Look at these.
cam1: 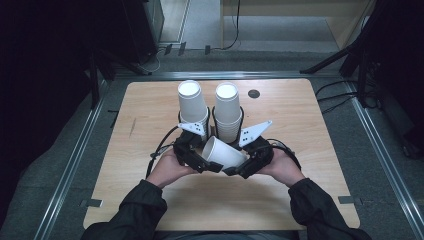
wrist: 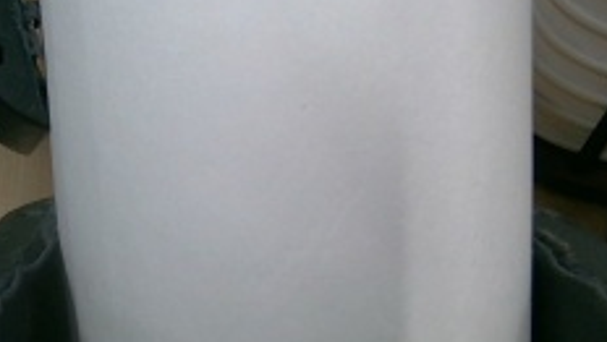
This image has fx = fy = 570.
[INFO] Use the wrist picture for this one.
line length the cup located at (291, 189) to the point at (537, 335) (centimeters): 4.5
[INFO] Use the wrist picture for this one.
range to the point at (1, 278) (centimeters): 6.3
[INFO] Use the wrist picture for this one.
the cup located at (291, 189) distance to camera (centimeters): 6.0
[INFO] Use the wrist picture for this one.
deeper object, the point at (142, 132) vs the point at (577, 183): point at (577, 183)
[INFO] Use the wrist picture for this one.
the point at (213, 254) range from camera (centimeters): 6.1
